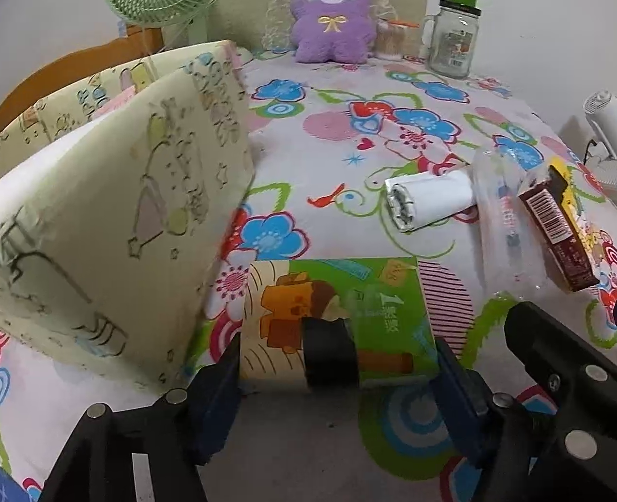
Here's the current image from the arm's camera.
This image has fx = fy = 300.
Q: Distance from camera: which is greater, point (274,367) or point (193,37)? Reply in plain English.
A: Of point (274,367) and point (193,37), the camera is farther from point (193,37).
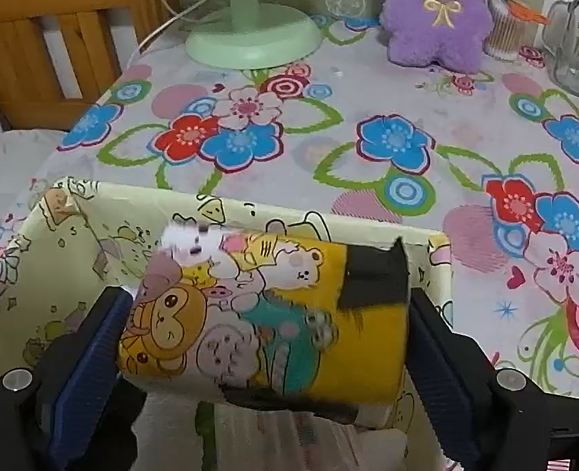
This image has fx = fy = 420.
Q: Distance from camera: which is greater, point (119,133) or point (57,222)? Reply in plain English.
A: Of point (119,133) and point (57,222), the camera is farther from point (119,133).
